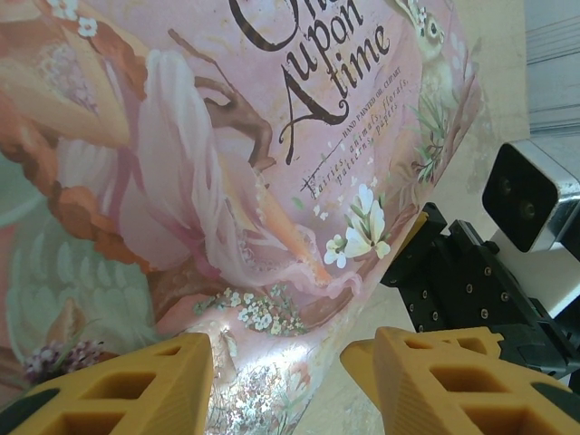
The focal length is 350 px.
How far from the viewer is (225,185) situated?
3.87 inches

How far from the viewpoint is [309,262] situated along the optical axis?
12.1 centimetres

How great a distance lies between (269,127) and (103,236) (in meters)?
0.06

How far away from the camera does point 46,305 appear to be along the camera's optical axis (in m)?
0.07

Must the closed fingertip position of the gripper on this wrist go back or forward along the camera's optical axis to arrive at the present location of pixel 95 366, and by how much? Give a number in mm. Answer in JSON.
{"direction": "back", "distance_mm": 21}

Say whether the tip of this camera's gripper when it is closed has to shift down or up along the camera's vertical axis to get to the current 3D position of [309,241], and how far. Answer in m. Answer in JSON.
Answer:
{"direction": "up", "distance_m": 0.025}

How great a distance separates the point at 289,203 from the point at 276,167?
0.01 metres

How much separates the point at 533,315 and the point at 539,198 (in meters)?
0.06

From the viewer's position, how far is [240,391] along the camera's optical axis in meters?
0.10

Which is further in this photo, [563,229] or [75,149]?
[563,229]

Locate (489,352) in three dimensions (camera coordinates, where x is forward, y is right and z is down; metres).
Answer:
(0.140, 0.082, 0.055)

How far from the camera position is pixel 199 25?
0.09m

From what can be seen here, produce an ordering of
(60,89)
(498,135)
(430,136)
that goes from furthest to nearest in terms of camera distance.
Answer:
(498,135) → (430,136) → (60,89)

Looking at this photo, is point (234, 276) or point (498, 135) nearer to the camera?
point (234, 276)

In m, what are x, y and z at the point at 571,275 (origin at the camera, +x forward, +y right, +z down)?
(0.158, 0.129, 0.027)

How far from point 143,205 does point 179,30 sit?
4.4 cm

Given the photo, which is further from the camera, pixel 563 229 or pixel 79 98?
pixel 563 229

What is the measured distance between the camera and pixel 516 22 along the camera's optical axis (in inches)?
18.02

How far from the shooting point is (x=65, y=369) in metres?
0.07

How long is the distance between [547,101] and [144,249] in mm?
657

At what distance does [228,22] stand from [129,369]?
0.09m

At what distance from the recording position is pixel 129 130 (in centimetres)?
8.1

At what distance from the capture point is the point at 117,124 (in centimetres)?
7.9

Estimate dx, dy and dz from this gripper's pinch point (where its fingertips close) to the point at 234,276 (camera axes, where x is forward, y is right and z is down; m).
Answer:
(0.008, -0.016, -0.017)

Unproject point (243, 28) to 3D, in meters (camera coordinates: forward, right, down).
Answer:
(0.099, -0.012, -0.053)

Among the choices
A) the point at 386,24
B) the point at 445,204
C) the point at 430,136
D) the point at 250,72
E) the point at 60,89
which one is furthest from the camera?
the point at 445,204

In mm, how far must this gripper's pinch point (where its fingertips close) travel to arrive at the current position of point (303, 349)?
29
